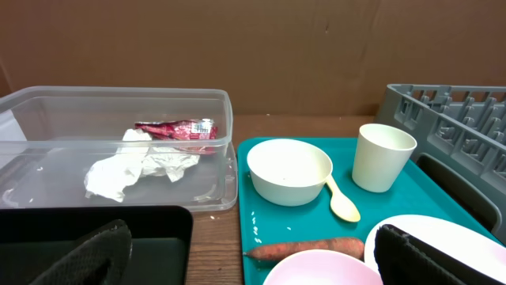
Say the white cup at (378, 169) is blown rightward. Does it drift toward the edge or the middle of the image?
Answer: the edge
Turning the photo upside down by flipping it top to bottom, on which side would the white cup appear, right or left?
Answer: right
